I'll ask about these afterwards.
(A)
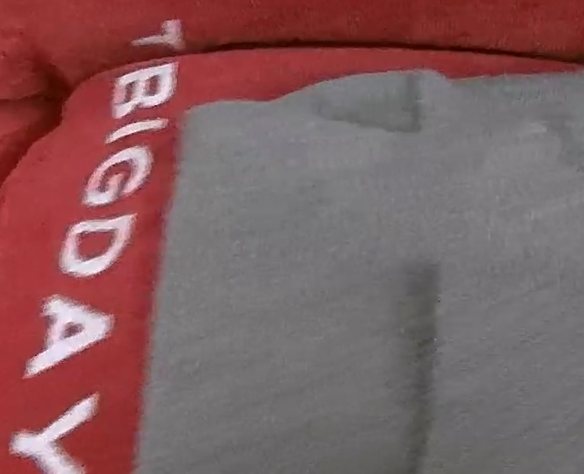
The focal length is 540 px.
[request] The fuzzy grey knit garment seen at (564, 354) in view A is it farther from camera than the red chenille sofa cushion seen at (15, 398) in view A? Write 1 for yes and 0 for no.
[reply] 0
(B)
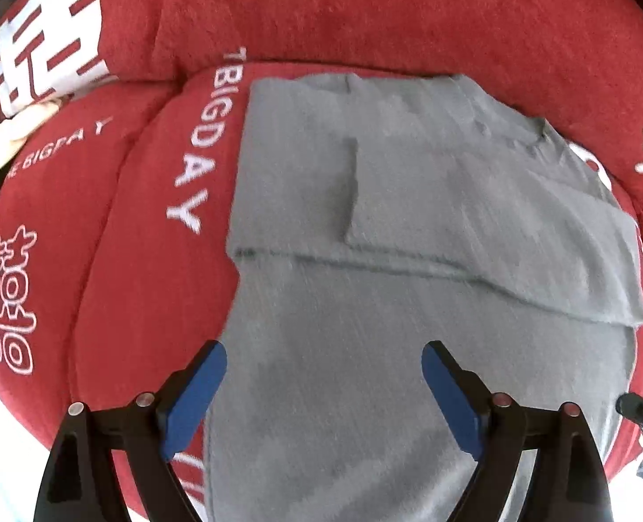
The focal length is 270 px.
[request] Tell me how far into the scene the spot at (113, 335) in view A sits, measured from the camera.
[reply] approximately 6.9 in
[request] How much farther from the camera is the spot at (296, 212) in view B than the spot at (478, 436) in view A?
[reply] 1.7 in
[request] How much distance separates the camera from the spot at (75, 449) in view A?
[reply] approximately 6.1 in
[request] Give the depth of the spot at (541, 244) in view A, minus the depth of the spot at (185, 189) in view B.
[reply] -1.5 in
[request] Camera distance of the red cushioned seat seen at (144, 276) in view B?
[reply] approximately 6.7 in
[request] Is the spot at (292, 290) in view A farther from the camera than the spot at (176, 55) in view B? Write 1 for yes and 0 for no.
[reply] 0
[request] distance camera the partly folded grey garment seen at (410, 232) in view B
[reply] approximately 6.1 in
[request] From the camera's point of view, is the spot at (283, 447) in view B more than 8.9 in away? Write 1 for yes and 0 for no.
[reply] 0
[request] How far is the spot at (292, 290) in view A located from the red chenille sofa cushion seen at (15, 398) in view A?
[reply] approximately 4.4 in
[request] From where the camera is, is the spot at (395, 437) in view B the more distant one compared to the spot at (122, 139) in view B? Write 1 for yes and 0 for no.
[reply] 0
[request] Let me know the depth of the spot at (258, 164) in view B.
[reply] approximately 6.7 in
